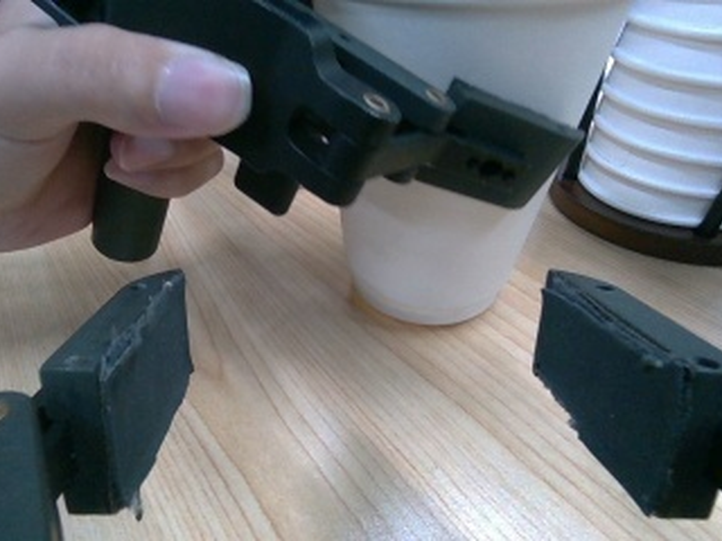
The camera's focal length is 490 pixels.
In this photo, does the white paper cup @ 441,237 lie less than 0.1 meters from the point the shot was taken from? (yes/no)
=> No
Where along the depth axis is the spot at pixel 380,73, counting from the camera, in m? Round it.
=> About 0.10 meters
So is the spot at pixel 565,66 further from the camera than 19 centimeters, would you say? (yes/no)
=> No
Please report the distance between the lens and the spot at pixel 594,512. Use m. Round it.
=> About 0.13 meters
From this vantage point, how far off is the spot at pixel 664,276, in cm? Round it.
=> About 22 centimeters
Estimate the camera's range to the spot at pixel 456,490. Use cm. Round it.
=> About 14 centimeters
